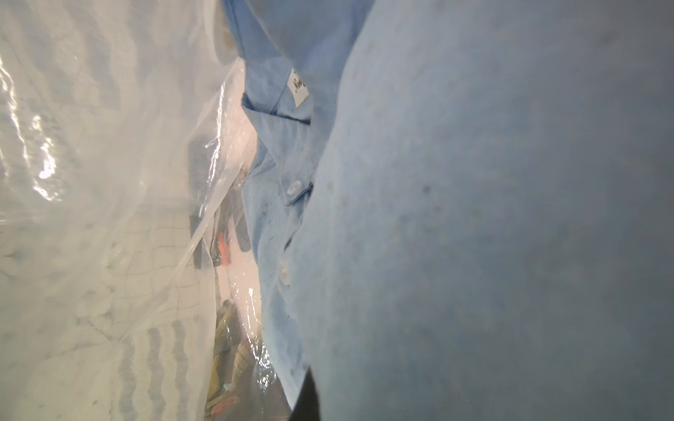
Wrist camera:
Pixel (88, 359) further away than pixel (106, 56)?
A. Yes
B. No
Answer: A.
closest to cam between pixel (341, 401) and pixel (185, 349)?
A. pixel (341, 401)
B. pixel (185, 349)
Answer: A.
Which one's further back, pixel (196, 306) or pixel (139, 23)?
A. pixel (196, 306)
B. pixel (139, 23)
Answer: A.
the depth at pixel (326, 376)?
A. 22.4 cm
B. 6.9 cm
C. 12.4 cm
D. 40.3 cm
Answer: B.
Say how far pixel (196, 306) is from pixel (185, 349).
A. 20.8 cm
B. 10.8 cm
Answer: B.
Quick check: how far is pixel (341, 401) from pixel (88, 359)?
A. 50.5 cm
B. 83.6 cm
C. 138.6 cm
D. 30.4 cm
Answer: B.
